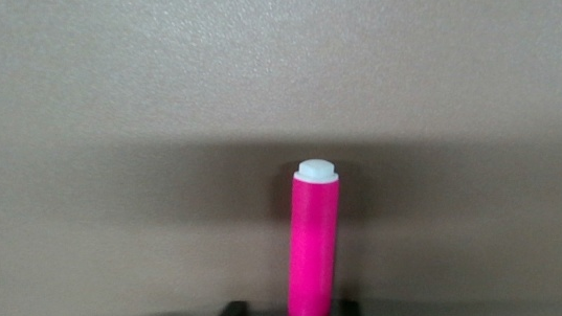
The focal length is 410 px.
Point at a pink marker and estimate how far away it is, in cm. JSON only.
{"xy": [315, 180], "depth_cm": 12.1}
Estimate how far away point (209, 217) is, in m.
0.138
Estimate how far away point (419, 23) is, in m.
0.130
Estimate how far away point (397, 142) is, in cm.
13.8
